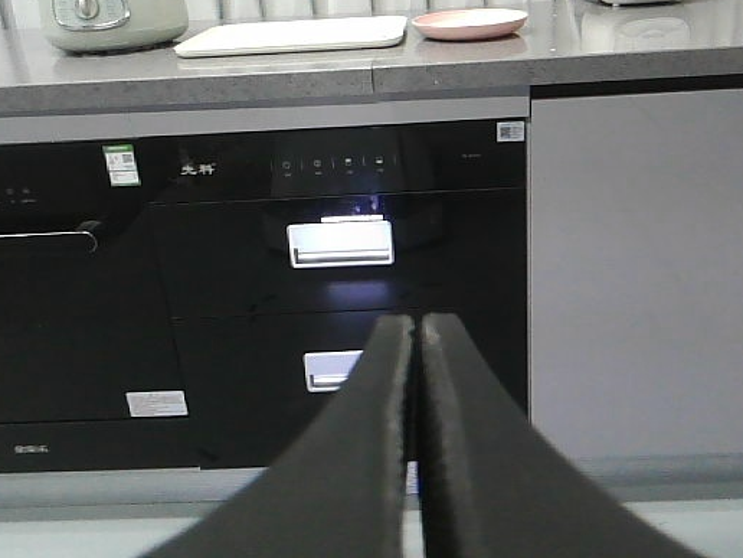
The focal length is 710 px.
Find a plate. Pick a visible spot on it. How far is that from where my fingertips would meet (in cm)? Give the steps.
Where the fingertips would meet: pixel (420, 370), depth ≈ 12.0 cm
Plate: pixel (487, 28), depth ≈ 114.0 cm
Forward = object depth − fingertip depth = 114.0 − 12.0 = 102.0 cm
Right of the fingertips ≈ 10.8 cm
Down from the fingertips ≈ -29.1 cm
Total distance = √(forward² + right² + down²) = √(102.0² + 10.8² + (-29.1)²) = 106.6 cm
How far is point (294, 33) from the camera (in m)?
1.30
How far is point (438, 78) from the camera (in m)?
1.02
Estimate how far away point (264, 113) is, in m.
1.06
